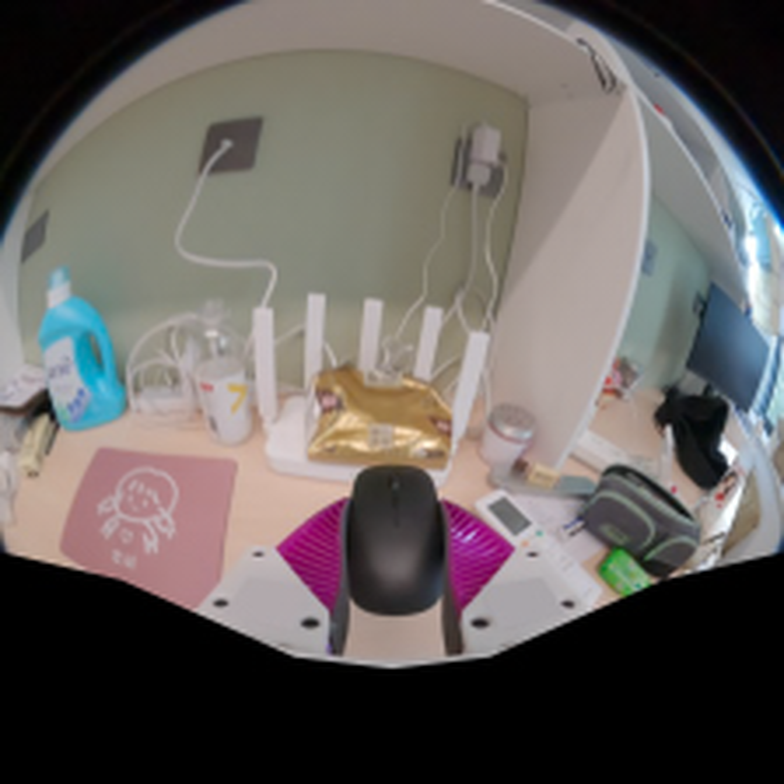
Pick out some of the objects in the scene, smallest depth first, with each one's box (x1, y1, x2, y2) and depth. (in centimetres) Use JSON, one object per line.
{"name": "white remote control", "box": [476, 490, 602, 609], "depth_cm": 31.8}
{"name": "gold foil package", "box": [308, 368, 452, 469], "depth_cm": 32.8}
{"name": "white power adapter", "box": [466, 122, 500, 189], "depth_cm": 32.8}
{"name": "glass jar", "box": [480, 402, 536, 469], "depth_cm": 37.4}
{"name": "white power adapter", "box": [136, 385, 196, 416], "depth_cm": 38.3}

